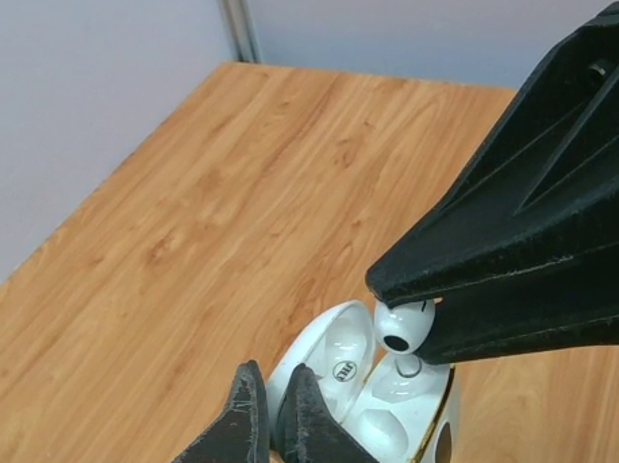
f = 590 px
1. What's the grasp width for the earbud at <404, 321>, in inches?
Roughly 0.5 inches.
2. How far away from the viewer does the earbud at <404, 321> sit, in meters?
Roughly 0.140 meters.
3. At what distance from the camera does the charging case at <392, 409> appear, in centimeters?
Roughly 14.5 centimeters.
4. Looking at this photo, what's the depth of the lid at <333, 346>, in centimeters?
Roughly 15.6 centimeters.
